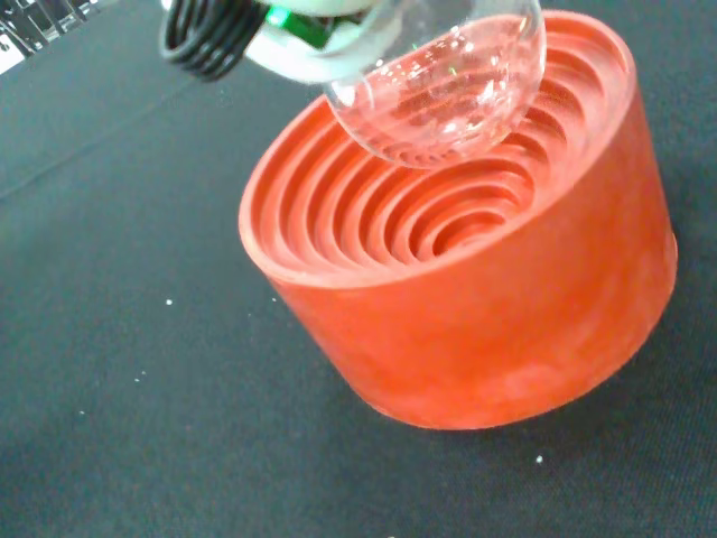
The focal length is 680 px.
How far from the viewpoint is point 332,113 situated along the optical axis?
18.9cm

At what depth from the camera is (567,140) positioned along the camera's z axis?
0.155 metres

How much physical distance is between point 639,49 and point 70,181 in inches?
11.76

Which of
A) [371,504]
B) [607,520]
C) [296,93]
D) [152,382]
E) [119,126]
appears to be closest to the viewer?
[607,520]

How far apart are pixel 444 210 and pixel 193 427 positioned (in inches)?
3.71

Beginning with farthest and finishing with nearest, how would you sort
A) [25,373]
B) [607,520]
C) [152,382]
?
[25,373]
[152,382]
[607,520]

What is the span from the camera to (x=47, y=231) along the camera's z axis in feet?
1.139

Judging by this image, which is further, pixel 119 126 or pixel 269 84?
pixel 119 126

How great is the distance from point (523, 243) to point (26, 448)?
182mm

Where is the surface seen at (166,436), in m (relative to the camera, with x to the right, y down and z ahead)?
(-0.056, 0.048, 0.199)

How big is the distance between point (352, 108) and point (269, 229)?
0.037 metres

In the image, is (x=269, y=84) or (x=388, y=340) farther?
(x=269, y=84)

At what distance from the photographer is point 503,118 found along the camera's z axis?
144 millimetres

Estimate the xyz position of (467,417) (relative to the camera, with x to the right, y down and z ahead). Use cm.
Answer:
(2.3, 3.3, 15.1)

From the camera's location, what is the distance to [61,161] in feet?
1.364

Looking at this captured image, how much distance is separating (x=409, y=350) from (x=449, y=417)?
0.95 inches

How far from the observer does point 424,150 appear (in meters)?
0.147

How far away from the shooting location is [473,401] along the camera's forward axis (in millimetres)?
147

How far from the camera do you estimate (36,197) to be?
39.0 centimetres

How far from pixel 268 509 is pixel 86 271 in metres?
0.172

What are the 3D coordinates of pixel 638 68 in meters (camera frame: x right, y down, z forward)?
(0.090, -0.066, 0.226)

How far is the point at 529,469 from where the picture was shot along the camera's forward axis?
0.468 feet

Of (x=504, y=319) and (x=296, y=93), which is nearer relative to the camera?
(x=504, y=319)
